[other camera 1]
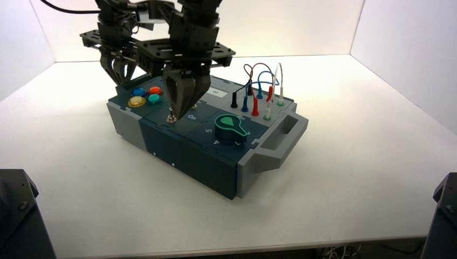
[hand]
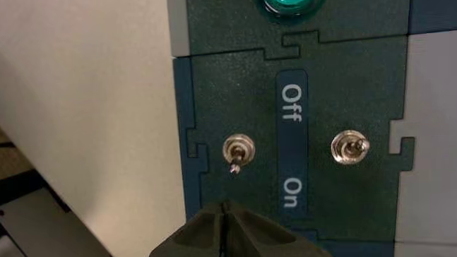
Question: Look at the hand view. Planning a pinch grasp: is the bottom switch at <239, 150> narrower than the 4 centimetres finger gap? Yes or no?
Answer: Yes.

